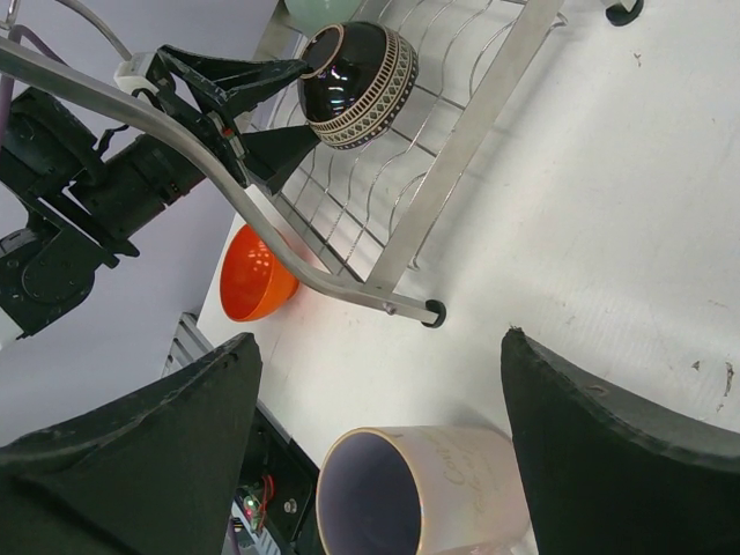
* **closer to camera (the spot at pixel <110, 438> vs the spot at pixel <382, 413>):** spot at pixel <110, 438>
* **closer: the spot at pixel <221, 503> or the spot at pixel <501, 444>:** spot at pixel <221, 503>
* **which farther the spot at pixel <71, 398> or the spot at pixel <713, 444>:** spot at pixel <71, 398>
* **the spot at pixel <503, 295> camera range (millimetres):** 375
